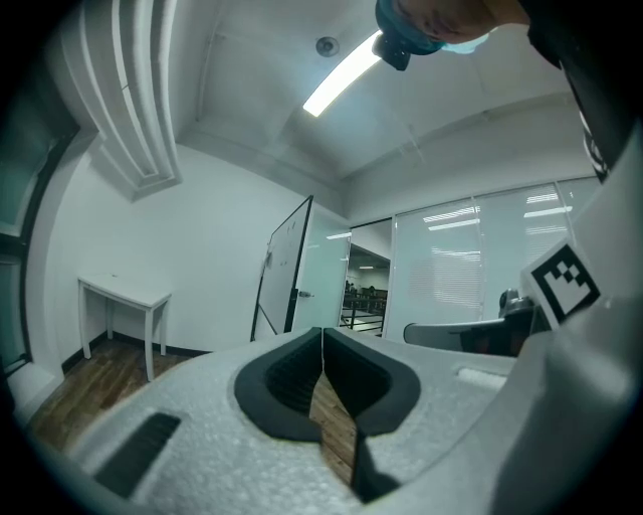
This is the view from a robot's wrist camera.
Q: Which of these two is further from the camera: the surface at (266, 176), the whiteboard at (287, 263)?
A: surface at (266, 176)
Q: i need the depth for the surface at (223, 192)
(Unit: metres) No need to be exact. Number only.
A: 1.7
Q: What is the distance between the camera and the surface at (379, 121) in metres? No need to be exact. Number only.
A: 1.7
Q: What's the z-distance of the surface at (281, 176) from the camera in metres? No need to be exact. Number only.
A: 2.3
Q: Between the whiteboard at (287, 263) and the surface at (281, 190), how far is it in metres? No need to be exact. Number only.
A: 1.6
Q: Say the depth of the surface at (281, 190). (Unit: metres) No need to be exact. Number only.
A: 2.2
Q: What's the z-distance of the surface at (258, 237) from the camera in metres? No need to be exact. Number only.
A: 1.9
